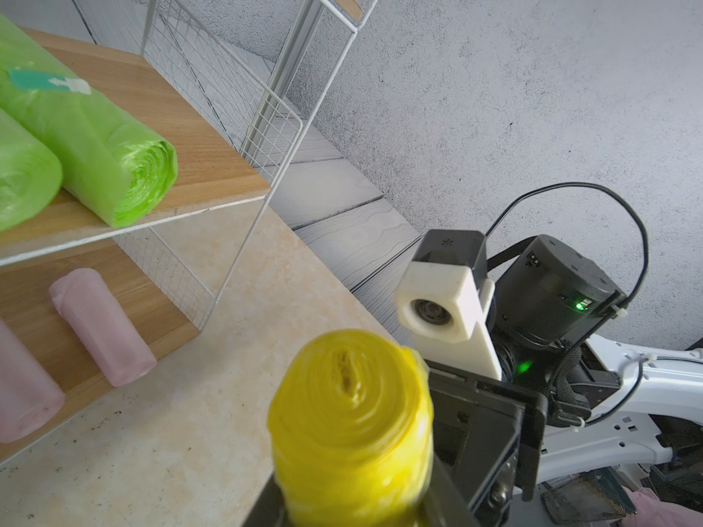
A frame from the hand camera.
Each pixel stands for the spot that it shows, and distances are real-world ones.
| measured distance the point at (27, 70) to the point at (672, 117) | 748 millimetres |
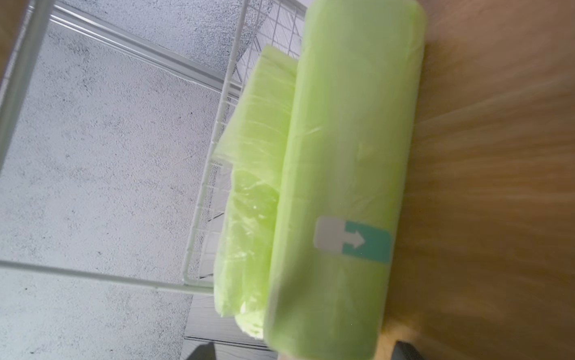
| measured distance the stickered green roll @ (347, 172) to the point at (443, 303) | 51 millimetres |
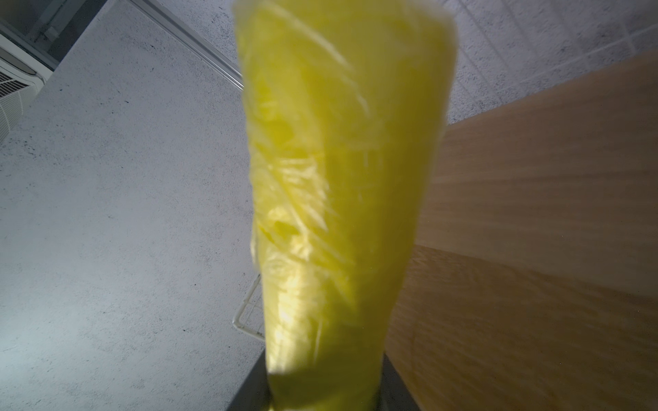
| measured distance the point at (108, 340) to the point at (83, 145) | 407 millimetres |
